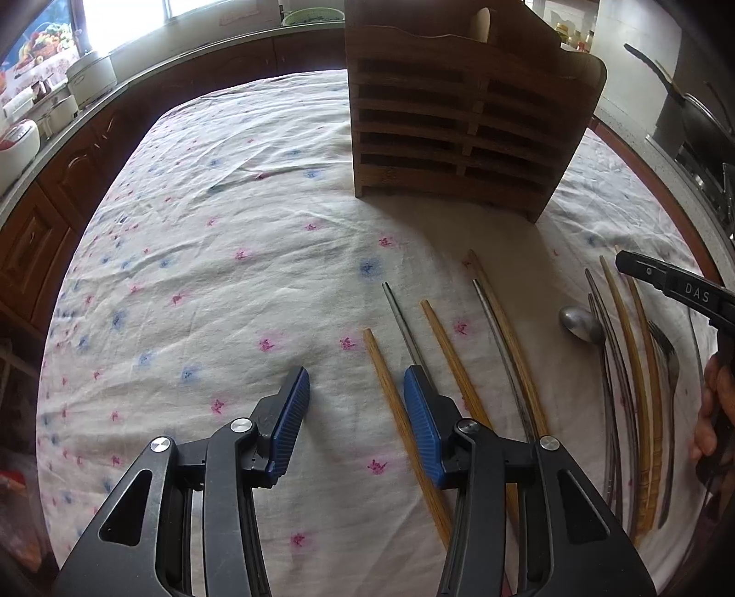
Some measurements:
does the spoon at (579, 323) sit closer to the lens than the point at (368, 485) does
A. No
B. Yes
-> A.
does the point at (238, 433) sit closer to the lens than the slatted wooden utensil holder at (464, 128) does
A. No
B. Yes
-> B.
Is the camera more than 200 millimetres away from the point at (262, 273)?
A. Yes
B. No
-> B.
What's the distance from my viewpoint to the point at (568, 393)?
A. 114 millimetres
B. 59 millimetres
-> A.
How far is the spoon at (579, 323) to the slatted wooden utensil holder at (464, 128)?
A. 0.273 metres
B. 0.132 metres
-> B.
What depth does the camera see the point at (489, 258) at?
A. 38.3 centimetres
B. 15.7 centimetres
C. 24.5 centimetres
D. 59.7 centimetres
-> B.
